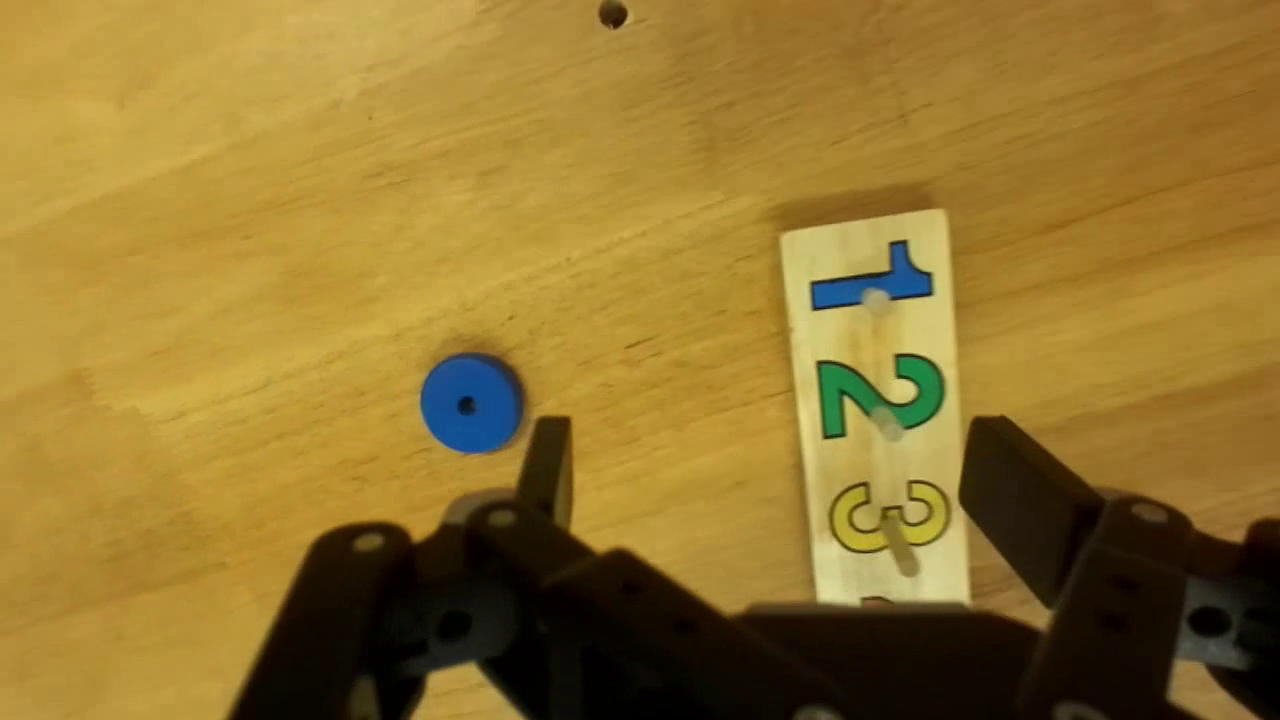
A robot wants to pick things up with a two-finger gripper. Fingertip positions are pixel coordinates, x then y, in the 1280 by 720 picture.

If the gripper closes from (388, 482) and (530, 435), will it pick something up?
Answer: No

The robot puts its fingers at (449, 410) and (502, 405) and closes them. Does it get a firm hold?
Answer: No

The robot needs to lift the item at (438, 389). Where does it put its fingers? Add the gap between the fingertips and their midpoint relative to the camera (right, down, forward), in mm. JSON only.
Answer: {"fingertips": [[422, 338], [526, 462]], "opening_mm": 60, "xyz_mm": [-62, 14, 274]}

